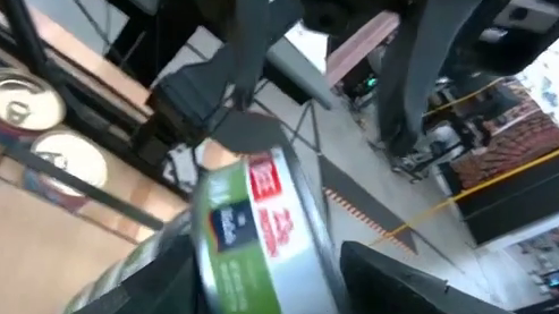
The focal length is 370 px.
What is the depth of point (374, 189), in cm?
388.8
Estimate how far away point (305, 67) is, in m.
0.83
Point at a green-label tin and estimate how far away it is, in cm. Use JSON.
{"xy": [267, 263], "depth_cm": 8.8}
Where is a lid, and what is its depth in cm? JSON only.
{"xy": [60, 147], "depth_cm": 40.0}
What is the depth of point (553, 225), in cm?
455.9
